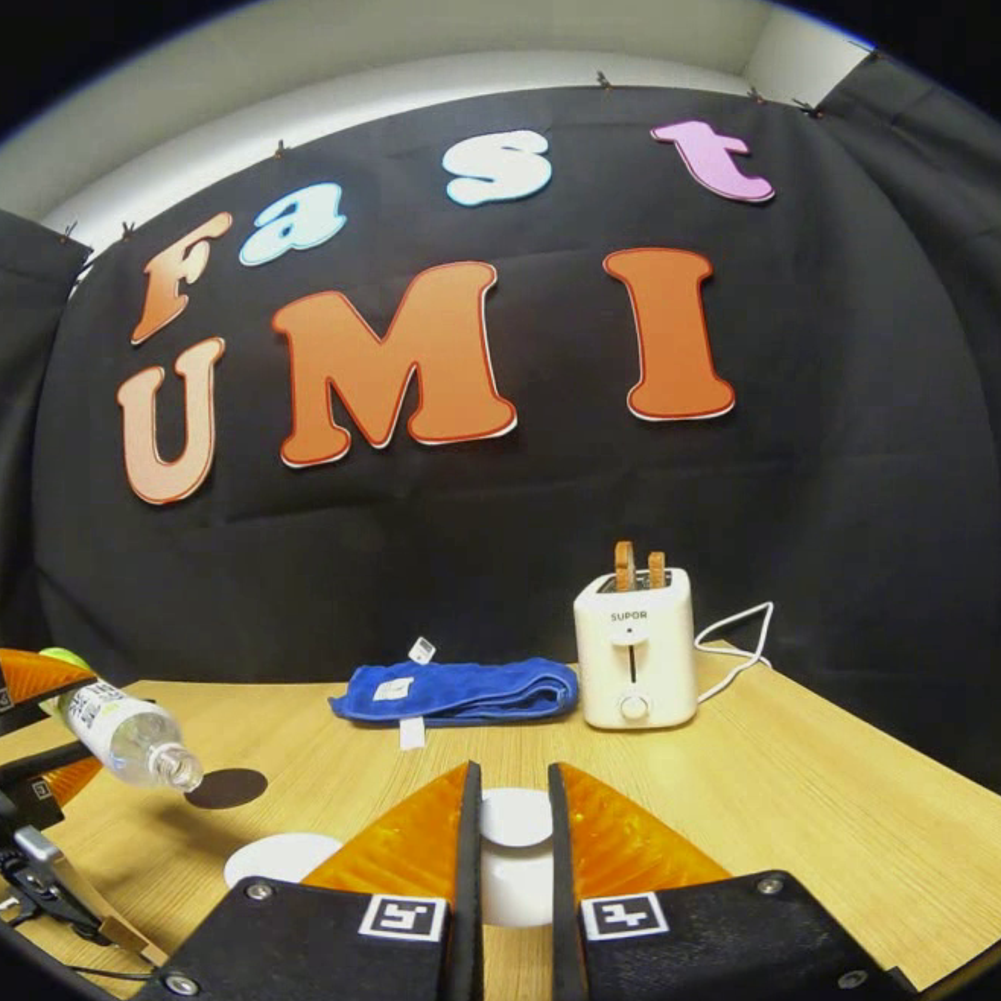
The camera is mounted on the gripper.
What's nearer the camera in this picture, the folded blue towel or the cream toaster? It looks like the cream toaster is nearer.
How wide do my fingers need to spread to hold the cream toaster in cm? I'd estimate 11.3 cm.
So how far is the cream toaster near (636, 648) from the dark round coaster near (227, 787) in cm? My estimate is 42.7 cm.
